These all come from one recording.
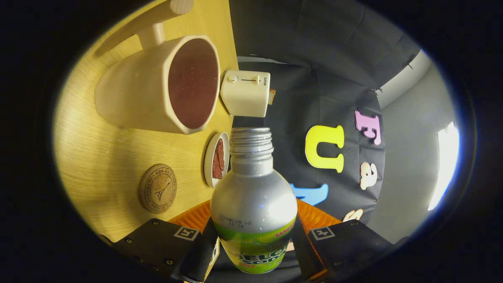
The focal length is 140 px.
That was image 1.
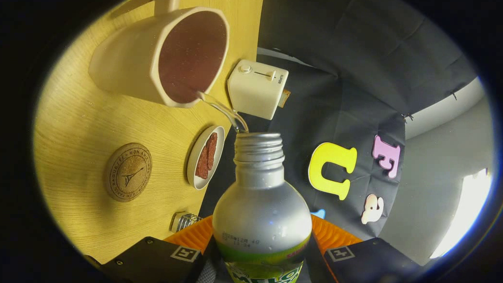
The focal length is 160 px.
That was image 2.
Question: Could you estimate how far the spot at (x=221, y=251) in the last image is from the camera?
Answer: 81 millimeters.

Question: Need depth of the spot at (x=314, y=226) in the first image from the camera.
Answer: 74 millimeters.

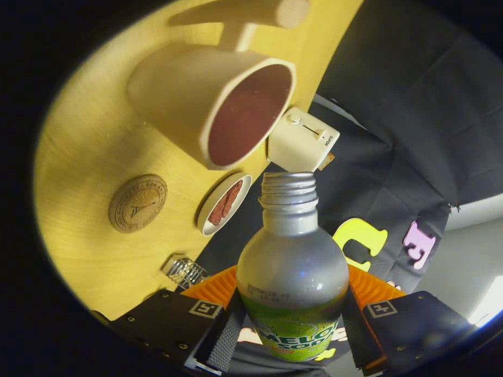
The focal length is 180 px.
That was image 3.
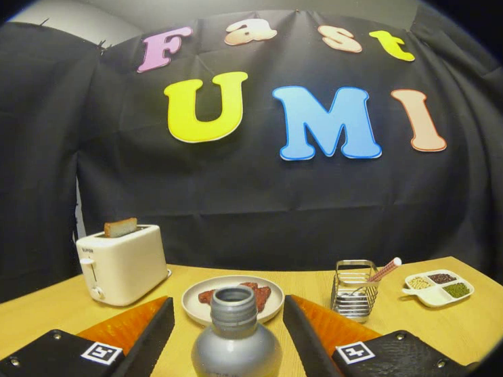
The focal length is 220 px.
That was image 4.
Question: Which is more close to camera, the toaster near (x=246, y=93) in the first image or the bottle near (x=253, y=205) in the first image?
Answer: The bottle.

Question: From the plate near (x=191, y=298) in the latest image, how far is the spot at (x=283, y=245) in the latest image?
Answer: 378 millimeters.

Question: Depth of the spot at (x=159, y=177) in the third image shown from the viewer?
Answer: 208 millimeters.

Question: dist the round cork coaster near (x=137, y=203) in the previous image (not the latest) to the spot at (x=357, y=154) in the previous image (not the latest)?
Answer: 939 millimeters.

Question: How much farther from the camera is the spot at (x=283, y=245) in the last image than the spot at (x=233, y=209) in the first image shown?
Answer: 582 millimeters.

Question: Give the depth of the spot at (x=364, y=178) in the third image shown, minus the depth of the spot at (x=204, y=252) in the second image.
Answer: 694 millimeters.

